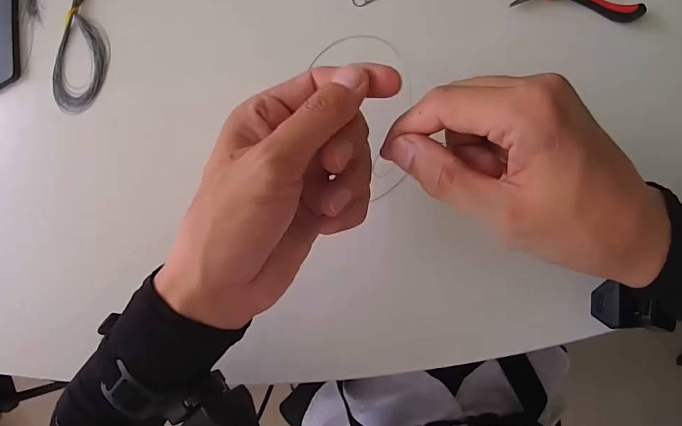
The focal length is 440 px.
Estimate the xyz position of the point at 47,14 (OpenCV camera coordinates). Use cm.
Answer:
(-25.4, -17.9, 29.3)

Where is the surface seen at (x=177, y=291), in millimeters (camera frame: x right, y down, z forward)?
(-74, 36, 187)

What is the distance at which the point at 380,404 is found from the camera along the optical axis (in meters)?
0.45

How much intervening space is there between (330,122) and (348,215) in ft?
0.17

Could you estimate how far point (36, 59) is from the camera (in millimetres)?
300

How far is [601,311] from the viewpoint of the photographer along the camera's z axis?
0.803 feet

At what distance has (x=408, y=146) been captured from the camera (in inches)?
7.73

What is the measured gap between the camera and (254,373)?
0.31 metres

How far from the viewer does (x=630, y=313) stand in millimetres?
222

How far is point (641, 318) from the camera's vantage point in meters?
0.22

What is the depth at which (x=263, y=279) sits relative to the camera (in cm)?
20.3

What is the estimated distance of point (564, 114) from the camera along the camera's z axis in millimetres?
152

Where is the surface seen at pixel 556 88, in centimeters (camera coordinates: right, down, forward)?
(9.0, -5.0, 15.8)
